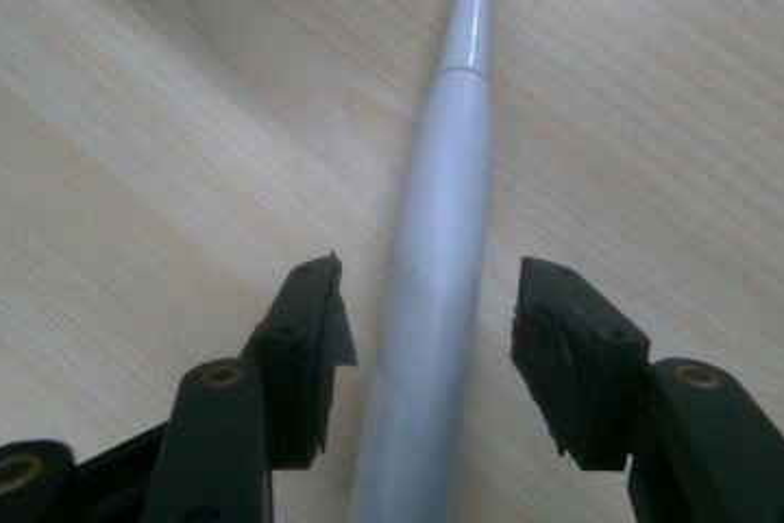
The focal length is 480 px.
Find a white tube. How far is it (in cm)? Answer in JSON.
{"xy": [406, 469], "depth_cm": 10.9}
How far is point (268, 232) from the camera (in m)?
0.147
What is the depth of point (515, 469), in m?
0.138
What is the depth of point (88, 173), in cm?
14.9
